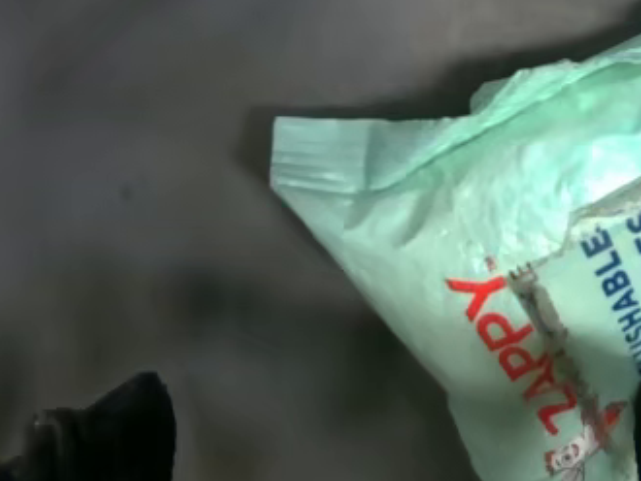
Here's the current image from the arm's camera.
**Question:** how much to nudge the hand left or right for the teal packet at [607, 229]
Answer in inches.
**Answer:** right 1.1 inches

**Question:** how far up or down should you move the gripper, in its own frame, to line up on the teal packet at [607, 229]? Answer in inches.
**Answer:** up 1.1 inches

